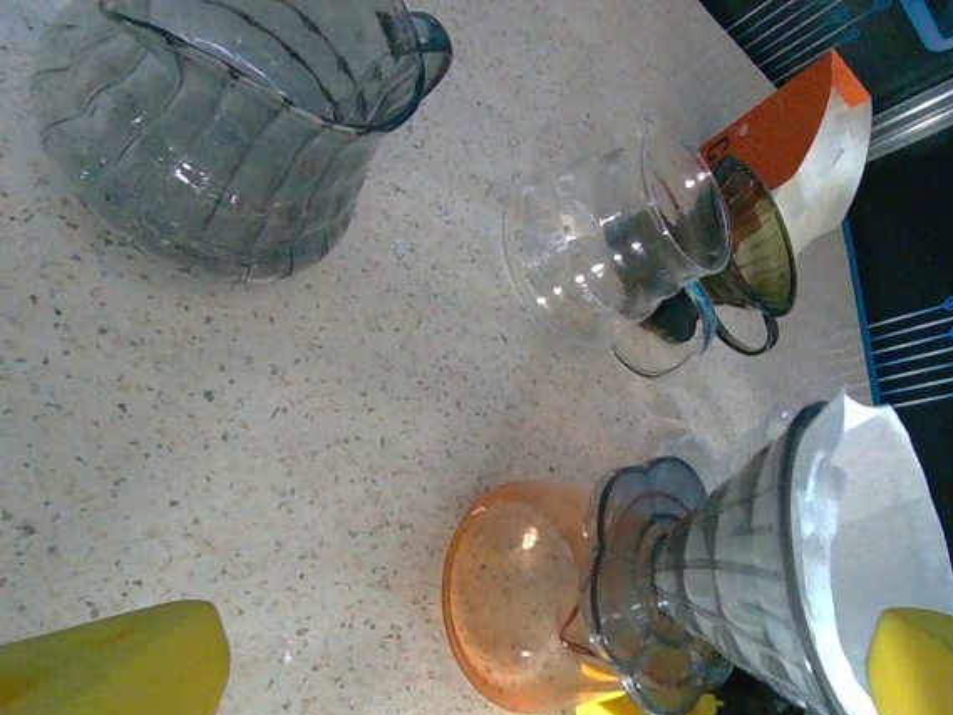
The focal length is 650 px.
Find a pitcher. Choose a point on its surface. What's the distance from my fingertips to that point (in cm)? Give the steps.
Where the fingertips would meet: pixel (544, 640), depth ≈ 9.3 cm
Pitcher: pixel (218, 126), depth ≈ 18.3 cm
Ahead = object depth − fingertip depth = 18.3 − 9.3 = 9.0 cm
Right of the fingertips ≈ -9.1 cm
Down from the fingertips ≈ -11.2 cm
Distance = √(ahead² + right² + down²) = √(9.0² + (-9.1)² + (-11.2)²) = 17.0 cm
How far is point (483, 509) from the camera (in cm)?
31.1
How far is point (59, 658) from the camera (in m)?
0.072
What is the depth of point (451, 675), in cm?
27.9
